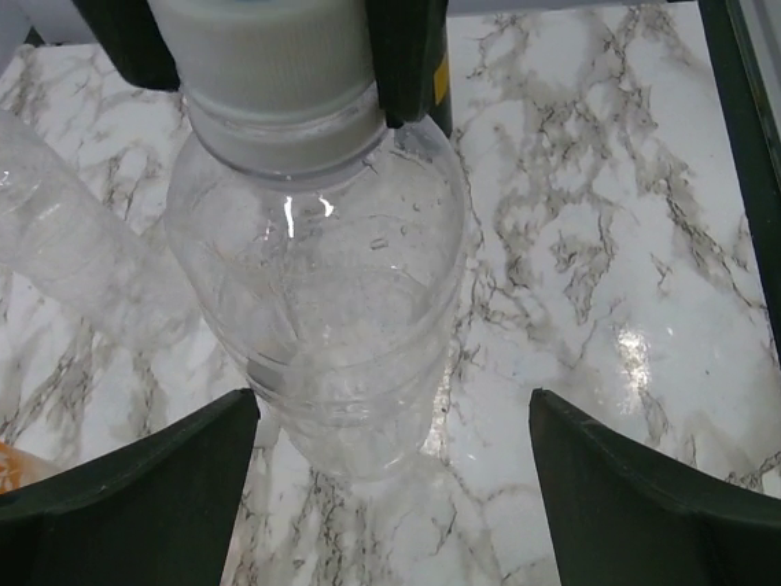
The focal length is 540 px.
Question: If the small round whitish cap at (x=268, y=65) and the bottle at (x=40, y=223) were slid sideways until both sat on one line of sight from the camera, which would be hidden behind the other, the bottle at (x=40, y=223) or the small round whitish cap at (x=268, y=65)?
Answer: the bottle

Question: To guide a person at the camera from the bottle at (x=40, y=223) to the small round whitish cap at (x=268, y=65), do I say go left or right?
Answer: right

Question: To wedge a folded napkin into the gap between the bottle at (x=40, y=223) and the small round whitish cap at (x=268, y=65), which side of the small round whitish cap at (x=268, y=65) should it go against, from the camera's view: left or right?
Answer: left

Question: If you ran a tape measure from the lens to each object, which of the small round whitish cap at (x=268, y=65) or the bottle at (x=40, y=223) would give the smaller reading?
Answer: the small round whitish cap

